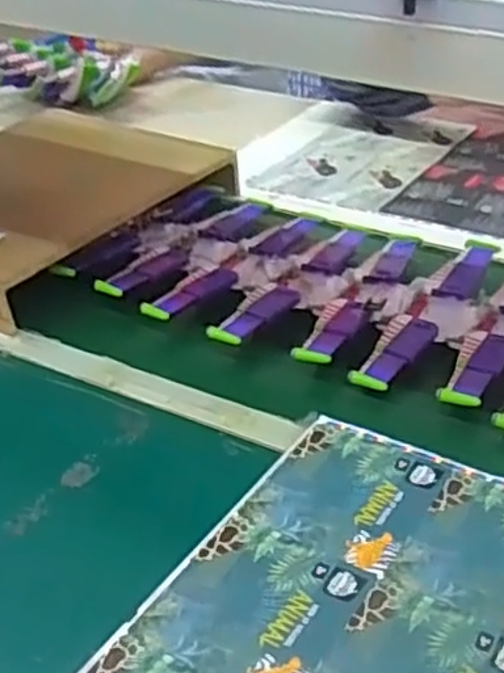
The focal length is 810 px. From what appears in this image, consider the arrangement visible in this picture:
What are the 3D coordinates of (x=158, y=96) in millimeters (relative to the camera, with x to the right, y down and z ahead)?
(-167, -428, 1668)

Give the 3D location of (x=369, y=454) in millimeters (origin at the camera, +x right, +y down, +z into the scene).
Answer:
(108, 108, 732)

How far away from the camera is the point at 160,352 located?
0.919 m

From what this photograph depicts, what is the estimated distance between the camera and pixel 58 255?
101.5 centimetres

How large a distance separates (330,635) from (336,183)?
83.6 centimetres

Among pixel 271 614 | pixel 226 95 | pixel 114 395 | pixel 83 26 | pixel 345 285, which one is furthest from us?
pixel 226 95

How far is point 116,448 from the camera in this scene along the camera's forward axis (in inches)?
29.96

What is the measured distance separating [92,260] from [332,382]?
0.343m

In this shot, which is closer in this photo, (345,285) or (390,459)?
(390,459)

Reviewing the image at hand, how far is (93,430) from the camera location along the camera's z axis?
0.775 m

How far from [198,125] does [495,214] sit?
25.51 inches

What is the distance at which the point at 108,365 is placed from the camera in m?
0.897

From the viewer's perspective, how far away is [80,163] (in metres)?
1.146

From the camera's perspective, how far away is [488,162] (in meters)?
1.320

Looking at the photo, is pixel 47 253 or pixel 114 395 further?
pixel 47 253

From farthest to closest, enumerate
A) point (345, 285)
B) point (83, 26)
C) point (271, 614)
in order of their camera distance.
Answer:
point (83, 26) → point (345, 285) → point (271, 614)

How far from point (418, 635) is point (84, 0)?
1059 mm

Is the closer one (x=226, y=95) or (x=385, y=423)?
(x=385, y=423)

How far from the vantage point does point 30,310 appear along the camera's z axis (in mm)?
951

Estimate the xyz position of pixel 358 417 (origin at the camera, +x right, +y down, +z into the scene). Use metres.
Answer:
(0.112, 0.085, 0.845)

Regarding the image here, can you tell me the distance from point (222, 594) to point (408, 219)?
2.230 ft

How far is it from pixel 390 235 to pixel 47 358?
458 millimetres

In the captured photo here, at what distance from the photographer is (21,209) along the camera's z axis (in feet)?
3.632
